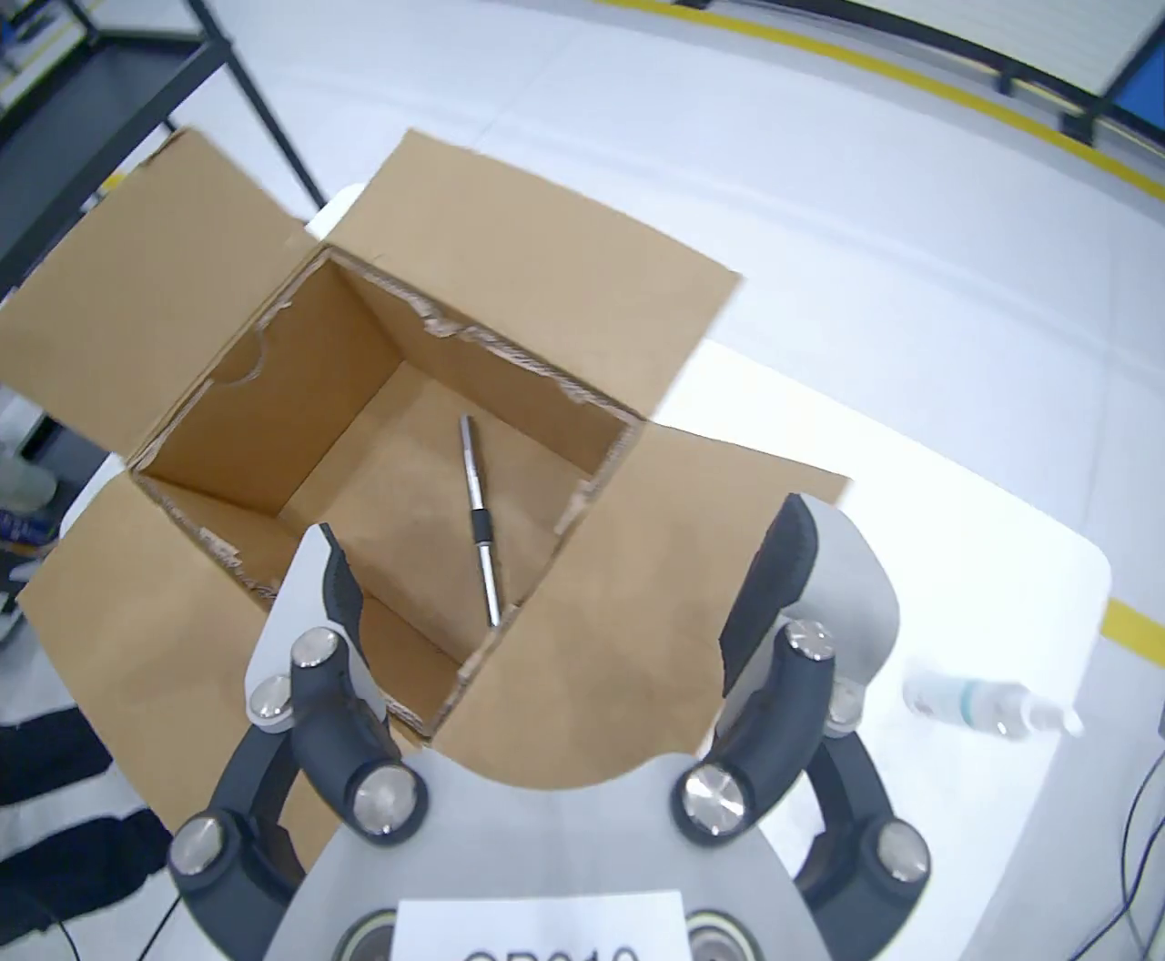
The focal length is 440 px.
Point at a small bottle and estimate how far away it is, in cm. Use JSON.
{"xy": [976, 702], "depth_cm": 29.5}
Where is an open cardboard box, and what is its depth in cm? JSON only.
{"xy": [538, 238], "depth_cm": 31.8}
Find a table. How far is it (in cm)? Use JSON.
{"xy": [957, 547], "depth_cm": 38.9}
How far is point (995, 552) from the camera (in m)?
0.39
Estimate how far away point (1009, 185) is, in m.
1.25
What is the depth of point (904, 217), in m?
1.25
